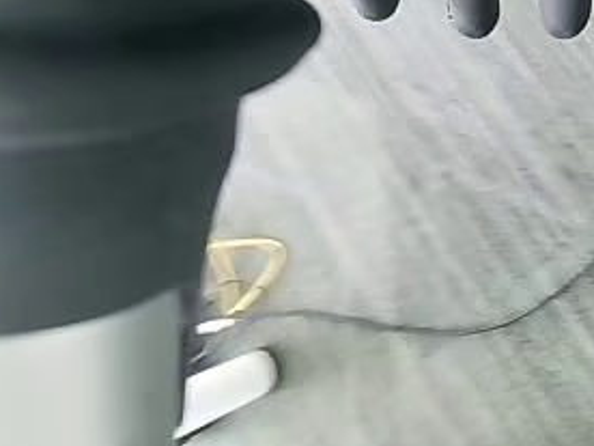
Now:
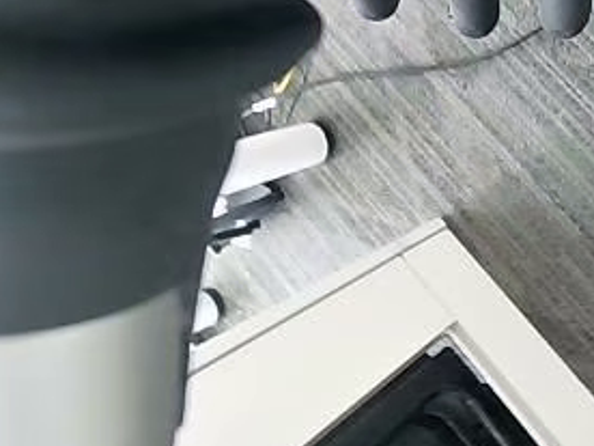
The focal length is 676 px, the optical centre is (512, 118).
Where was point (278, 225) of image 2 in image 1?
[207, 441]
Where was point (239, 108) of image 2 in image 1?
on the gripper
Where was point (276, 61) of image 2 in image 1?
on the gripper
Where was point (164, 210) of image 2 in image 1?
on the gripper
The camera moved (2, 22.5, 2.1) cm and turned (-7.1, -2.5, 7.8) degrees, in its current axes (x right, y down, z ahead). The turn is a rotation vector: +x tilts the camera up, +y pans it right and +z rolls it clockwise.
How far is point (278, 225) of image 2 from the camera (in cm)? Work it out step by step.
In image 1: (207, 441)
Lens distortion: small
With the camera's turn undone = (207, 441) rotated by (7.1, 2.5, -7.8) degrees = (294, 372)
Parallax in y = 372 − 225 = 147 px
Pixels from centre = 372 − 118 = 254 px
Depth = (focal length × move down − pixels from centre × move ahead) / parallax = (676 × 22.5 − 254 × 2.1) / 147 = (15210 − 533.4) / 147 = 14676.6 / 147 = 99.8 cm
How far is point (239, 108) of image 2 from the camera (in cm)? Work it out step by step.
In image 1: it moves with the camera, so can't triangulate
Estimated depth ≈ 6.7 cm
